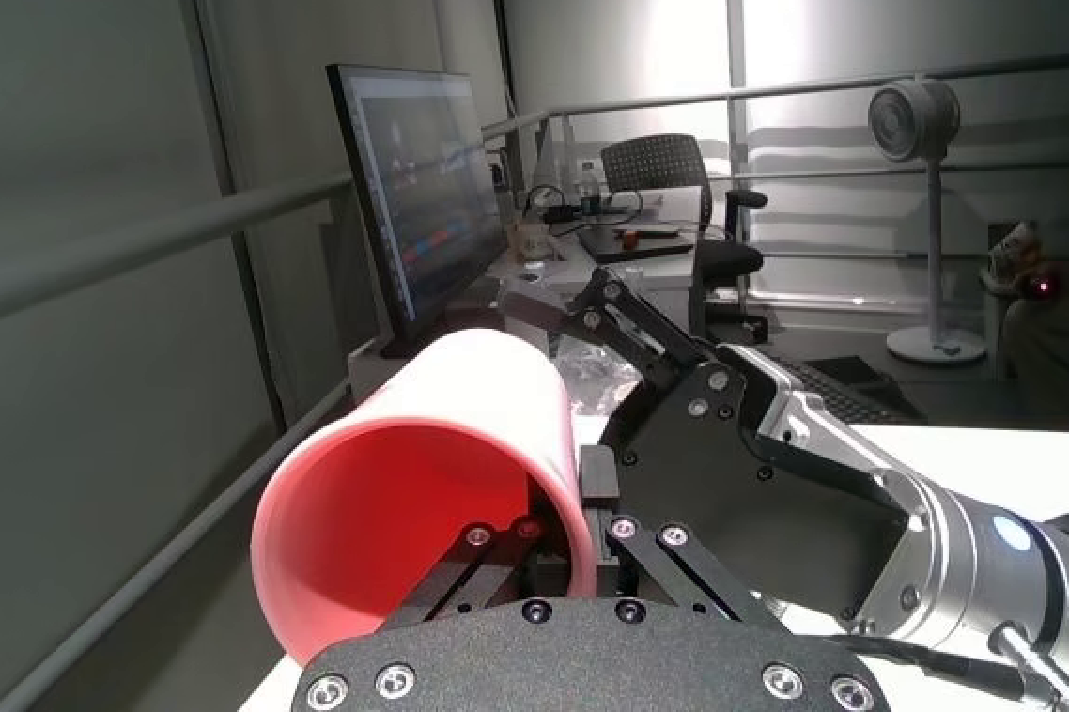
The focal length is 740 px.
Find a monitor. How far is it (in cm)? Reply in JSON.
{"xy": [410, 121], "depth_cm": 109.5}
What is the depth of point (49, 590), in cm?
85.0
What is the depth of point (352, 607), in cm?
17.9
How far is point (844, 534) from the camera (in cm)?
23.1
